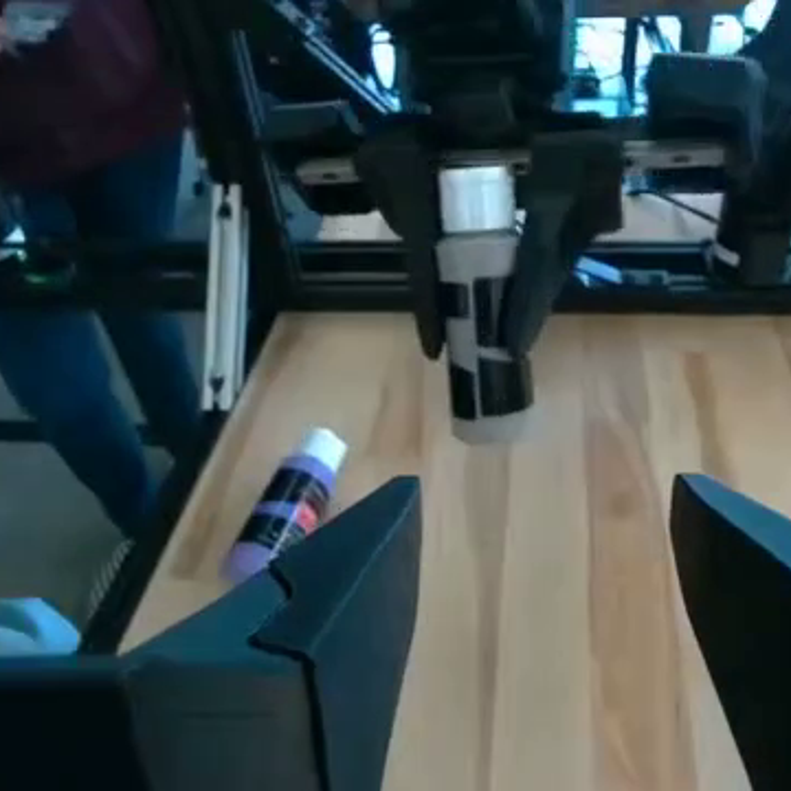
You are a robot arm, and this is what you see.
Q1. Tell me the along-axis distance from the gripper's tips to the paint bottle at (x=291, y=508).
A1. approximately 9.1 in

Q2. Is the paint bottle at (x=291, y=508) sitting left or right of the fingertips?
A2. left

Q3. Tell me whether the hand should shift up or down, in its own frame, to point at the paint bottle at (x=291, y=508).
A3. down

